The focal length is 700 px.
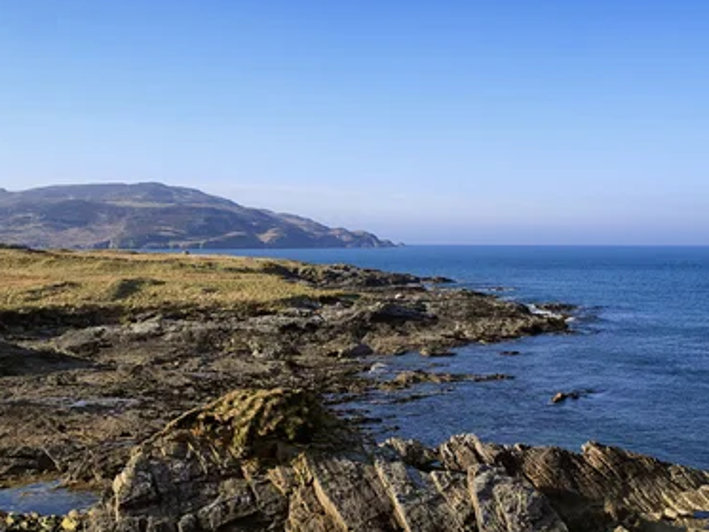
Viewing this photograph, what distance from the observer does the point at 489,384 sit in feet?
176

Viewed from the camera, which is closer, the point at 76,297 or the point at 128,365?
the point at 128,365

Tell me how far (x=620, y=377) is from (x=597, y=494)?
113 ft

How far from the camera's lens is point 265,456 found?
2392 cm

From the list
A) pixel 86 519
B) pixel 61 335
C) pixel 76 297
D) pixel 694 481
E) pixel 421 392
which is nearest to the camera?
pixel 86 519

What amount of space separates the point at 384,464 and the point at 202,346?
41.6 metres

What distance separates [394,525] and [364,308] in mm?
57313

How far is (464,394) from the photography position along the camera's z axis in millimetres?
50147

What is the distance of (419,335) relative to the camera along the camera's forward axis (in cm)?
7526

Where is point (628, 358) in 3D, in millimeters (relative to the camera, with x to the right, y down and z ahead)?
(26139, 8875, 68216)

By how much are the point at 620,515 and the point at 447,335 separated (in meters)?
51.6

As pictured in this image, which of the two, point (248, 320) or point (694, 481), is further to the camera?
point (248, 320)

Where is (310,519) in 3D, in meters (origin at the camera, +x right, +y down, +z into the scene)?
(-1.38, 7.89, 21.68)

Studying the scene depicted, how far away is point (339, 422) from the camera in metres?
26.1

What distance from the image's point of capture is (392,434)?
39423 millimetres

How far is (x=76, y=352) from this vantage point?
56866mm

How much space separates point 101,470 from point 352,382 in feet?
82.6

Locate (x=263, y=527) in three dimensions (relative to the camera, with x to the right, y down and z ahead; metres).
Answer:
(-2.89, 8.22, 21.88)

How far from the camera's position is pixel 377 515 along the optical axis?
21704mm

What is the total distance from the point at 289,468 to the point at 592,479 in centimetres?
1219

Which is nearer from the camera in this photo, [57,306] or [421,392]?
[421,392]

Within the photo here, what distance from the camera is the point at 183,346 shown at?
201ft

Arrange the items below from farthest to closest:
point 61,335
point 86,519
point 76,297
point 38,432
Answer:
point 76,297 > point 61,335 > point 38,432 > point 86,519
